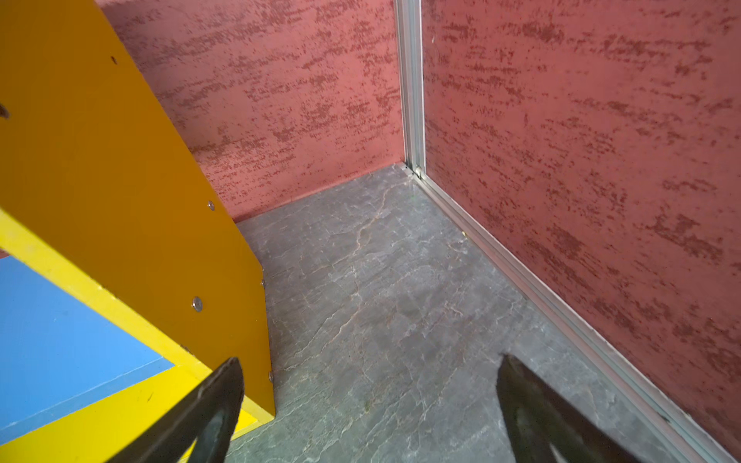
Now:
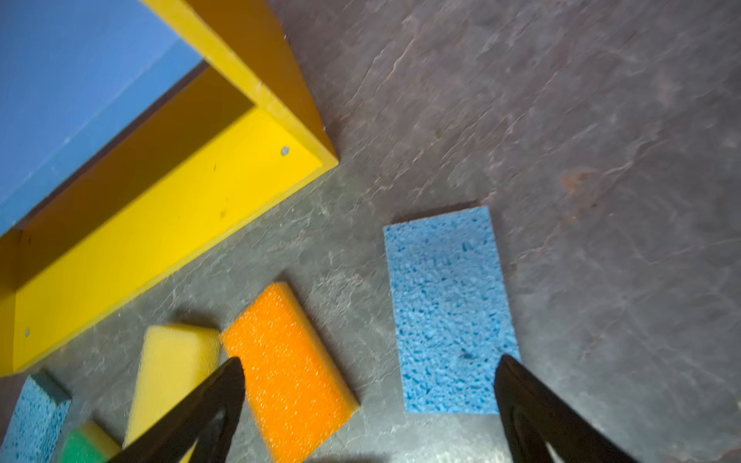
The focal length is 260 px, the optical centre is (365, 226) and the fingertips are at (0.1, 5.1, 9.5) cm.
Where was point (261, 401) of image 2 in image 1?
out of view
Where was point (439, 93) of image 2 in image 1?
[371, 364]
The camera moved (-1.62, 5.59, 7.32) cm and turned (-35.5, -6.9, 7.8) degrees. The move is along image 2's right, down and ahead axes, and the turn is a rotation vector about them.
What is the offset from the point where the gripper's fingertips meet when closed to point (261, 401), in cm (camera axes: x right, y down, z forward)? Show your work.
In image 1: out of view, so can't triangulate
Depth by eye ≈ 20.9 cm
Right of the camera ≈ -8.4 cm
Down from the camera ≈ 13.1 cm
From the fingertips = (right, down, depth) − fingertips = (-8.4, 13.1, 20.9) − (0.1, 5.1, 9.5) = (-8.5, 8.0, 11.4) cm
Between the fingers? no
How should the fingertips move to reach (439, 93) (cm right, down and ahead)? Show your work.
In image 1: (371, 364)
Lens distortion: small, but non-square pixels can throw off triangulation
Depth by eye ≈ 22.4 cm
Right of the camera ≈ 6.3 cm
Down from the camera ≈ -10.7 cm
From the fingertips = (right, down, depth) − fingertips = (6.3, -10.7, 22.4) − (0.1, 5.1, 9.5) = (6.2, -15.8, 12.9) cm
Between the fingers? no
